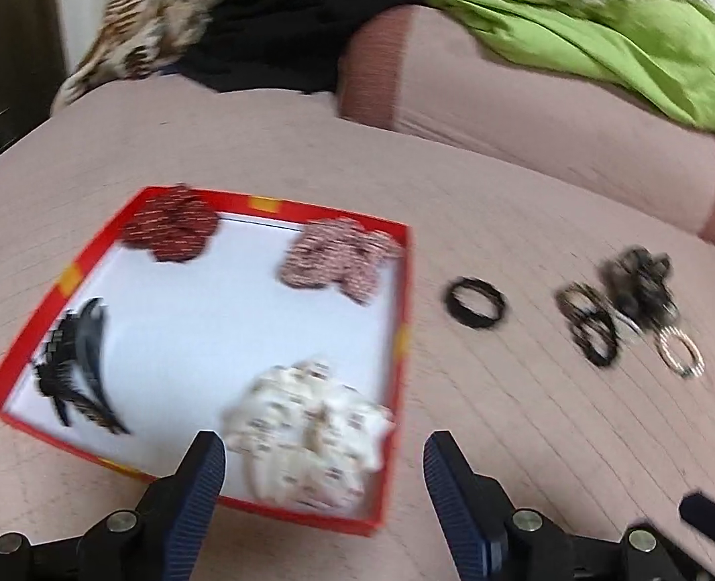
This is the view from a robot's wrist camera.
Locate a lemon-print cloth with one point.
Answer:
I can't find the lemon-print cloth in this picture.
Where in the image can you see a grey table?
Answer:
I don't see a grey table.
How far from the camera would you say the dark red scrunchie is? Give it in cm.
Answer:
32.1cm
Locate a patterned cloth and estimate the distance from the camera (cm).
Answer:
x=155, y=19, 61.2cm
Looking at this photo, what's the depth of the spot at x=288, y=143? Give it in cm.
Answer:
53.0cm
I'm trying to tell which is farther from the camera, the spot at x=466, y=1 or the spot at x=567, y=429.
Answer:
The spot at x=466, y=1
